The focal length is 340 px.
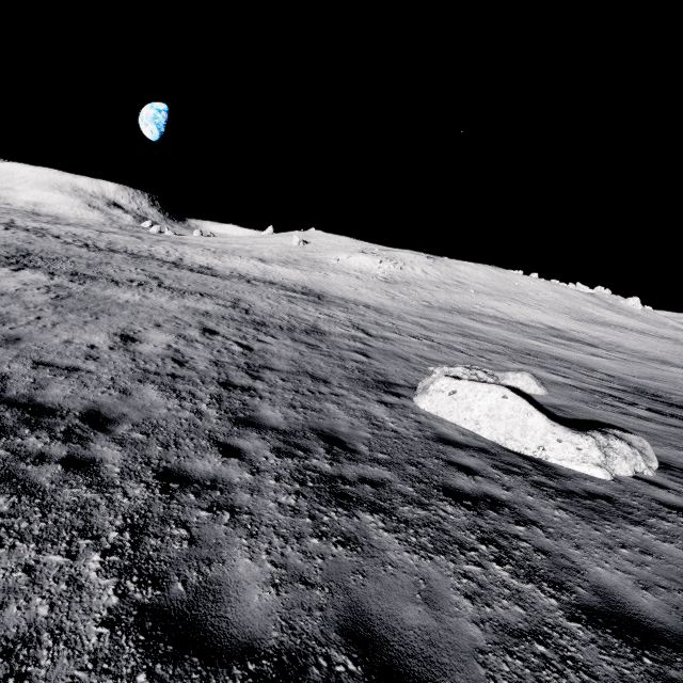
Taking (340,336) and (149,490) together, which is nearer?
(149,490)

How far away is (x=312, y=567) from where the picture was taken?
11.3ft

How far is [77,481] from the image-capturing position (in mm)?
4160

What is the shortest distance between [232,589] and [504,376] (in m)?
13.4

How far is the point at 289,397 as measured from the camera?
332 inches

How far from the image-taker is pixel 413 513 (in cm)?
461

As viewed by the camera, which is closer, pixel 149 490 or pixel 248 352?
pixel 149 490

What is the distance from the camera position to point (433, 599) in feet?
10.8

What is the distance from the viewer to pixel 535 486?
5949 mm

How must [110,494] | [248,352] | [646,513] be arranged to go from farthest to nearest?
[248,352] → [646,513] → [110,494]

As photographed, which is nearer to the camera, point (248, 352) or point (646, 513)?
point (646, 513)

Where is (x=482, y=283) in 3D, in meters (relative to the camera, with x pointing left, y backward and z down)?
(-24.38, -58.88, -10.03)

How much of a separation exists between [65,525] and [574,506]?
22.6 feet

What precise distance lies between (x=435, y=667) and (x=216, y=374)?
791cm

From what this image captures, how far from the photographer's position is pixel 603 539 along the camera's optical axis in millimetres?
4688

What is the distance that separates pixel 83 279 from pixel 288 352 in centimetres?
1461

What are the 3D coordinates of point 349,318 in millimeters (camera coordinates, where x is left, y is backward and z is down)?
(-542, -23125, -1554)

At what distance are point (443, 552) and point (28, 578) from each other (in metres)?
3.99

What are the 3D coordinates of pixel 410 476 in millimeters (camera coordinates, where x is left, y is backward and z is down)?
(-1131, -5609, 2217)

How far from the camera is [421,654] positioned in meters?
2.74

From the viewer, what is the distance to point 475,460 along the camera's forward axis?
663 cm

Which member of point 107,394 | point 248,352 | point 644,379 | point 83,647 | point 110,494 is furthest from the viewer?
point 644,379

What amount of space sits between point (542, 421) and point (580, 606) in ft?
15.8
